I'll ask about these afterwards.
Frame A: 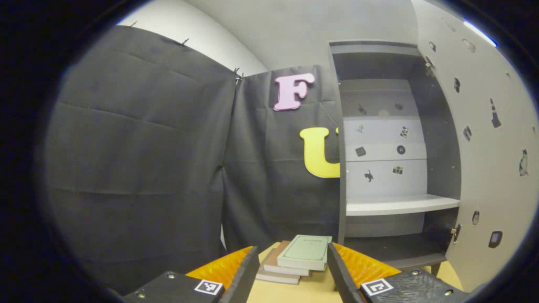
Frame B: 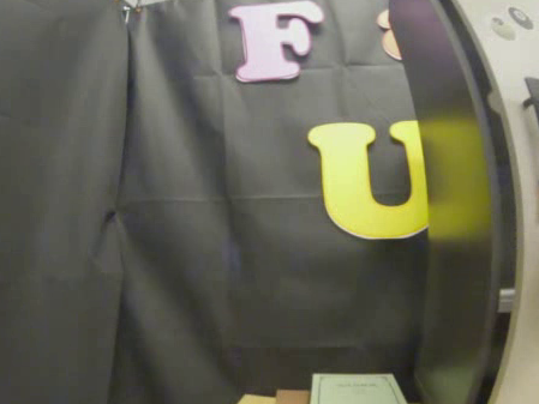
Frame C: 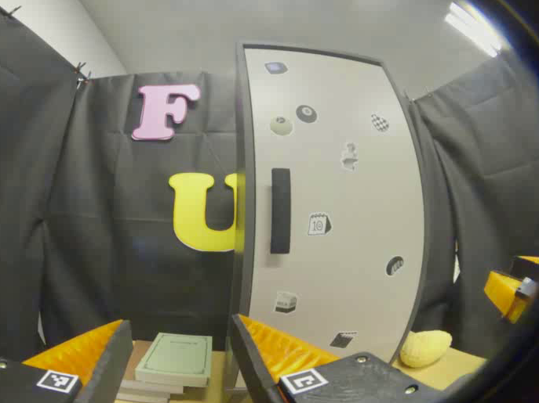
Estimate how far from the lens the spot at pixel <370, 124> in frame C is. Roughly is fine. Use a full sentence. Looking through the camera, the spot at pixel <370, 124> in frame C is about 52 centimetres away.
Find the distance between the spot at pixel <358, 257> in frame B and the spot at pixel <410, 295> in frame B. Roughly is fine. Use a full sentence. The direct distance between the spot at pixel <358, 257> in frame B and the spot at pixel <410, 295> in frame B works out to 17 centimetres.
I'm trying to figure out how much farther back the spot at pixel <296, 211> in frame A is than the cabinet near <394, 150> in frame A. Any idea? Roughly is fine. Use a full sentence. Compared with the cabinet near <394, 150> in frame A, the spot at pixel <296, 211> in frame A is farther from the lens by 33 centimetres.
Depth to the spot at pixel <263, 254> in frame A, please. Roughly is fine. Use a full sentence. The estimated depth of the spot at pixel <263, 254> in frame A from the camera is 73 centimetres.
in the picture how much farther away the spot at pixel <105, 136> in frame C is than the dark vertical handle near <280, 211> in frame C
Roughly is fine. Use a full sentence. The distance from the camera to the spot at pixel <105, 136> in frame C exceeds that to the dark vertical handle near <280, 211> in frame C by 47 centimetres.
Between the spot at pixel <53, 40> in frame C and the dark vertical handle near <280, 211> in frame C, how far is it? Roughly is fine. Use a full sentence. The Euclidean distance from the dark vertical handle near <280, 211> in frame C to the spot at pixel <53, 40> in frame C measures 178 centimetres.
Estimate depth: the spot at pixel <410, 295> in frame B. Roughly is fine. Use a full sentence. Along the camera's viewing axis, the spot at pixel <410, 295> in frame B is 88 centimetres out.
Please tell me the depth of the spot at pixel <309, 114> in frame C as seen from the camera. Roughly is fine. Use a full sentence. The distance between the camera and the spot at pixel <309, 114> in frame C comes out to 49 centimetres.
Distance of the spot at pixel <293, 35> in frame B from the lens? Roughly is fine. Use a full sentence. The camera sees the spot at pixel <293, 35> in frame B at a depth of 107 centimetres.
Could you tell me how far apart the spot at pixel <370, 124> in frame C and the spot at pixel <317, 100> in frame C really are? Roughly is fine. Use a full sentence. From the spot at pixel <370, 124> in frame C to the spot at pixel <317, 100> in frame C it is 13 centimetres.
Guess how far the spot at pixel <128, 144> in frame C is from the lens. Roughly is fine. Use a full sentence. The distance between the camera and the spot at pixel <128, 144> in frame C comes out to 90 centimetres.
